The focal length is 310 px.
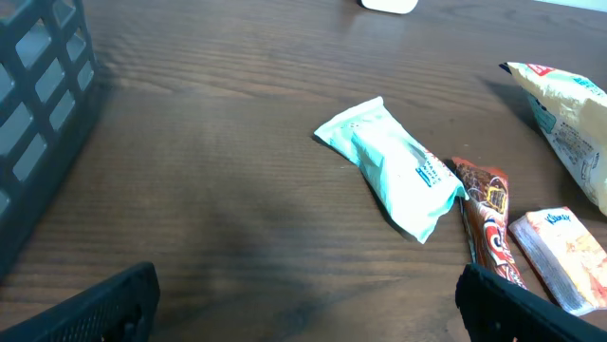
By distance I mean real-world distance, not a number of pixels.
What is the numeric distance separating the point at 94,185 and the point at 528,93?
0.424 meters

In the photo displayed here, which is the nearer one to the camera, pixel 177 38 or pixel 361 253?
pixel 361 253

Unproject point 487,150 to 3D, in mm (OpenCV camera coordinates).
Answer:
(189, -22, 319)

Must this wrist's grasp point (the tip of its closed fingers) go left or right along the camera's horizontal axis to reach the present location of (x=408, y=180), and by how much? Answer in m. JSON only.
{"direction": "right", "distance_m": 0.077}

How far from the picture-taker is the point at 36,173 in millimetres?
170

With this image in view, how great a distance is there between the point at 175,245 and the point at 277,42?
25.6 cm

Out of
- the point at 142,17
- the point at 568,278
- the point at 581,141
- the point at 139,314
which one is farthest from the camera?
the point at 142,17

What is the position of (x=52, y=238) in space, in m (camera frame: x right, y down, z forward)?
(-0.155, 0.041, 0.186)

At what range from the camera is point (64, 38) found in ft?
0.555

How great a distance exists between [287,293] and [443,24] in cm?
46.6

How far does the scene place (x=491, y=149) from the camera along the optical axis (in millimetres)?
321

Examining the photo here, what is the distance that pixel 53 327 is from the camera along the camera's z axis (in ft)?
0.199

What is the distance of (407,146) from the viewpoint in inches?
9.79

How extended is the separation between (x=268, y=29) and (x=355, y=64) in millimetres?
111

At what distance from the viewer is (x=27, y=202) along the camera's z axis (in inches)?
6.85

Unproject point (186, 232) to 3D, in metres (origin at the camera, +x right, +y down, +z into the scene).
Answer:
(-0.080, 0.041, 0.206)

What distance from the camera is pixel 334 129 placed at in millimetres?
266

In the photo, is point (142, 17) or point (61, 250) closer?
point (61, 250)

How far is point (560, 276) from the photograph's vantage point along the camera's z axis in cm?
21.8

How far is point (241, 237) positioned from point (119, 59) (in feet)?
0.698

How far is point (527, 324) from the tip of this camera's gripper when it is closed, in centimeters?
5.7

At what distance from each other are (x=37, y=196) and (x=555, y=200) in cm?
42.1

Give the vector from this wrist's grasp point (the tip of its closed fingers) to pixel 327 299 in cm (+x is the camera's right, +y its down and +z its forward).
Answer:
(1.5, 4.9, 10.4)

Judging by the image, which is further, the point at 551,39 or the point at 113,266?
the point at 551,39

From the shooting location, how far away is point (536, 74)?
320mm

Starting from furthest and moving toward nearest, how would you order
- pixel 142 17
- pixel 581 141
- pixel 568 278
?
pixel 142 17 → pixel 581 141 → pixel 568 278

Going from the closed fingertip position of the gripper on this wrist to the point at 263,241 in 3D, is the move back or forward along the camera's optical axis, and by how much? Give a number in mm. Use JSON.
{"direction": "forward", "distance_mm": 118}
